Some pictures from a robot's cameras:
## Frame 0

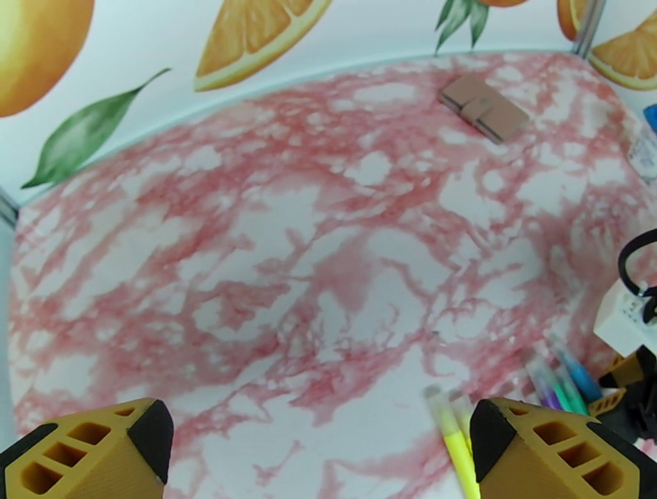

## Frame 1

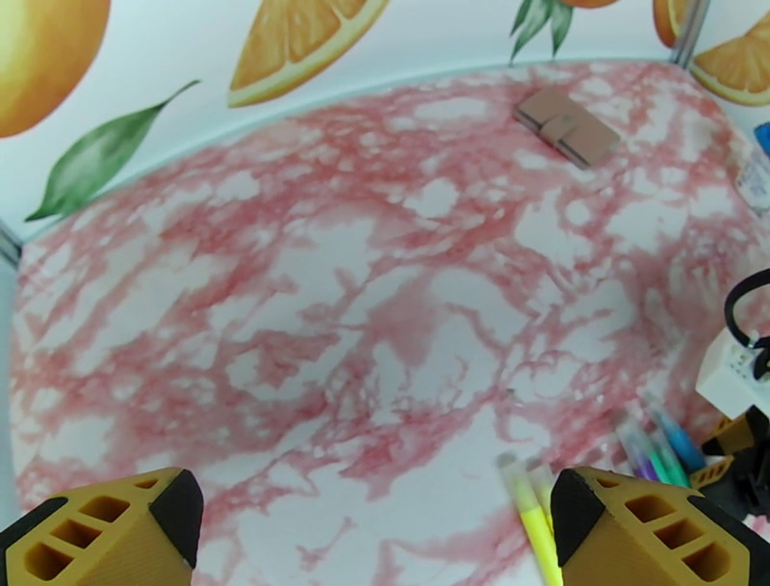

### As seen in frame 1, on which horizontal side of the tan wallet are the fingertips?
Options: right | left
left

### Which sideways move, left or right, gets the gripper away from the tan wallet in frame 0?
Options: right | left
left

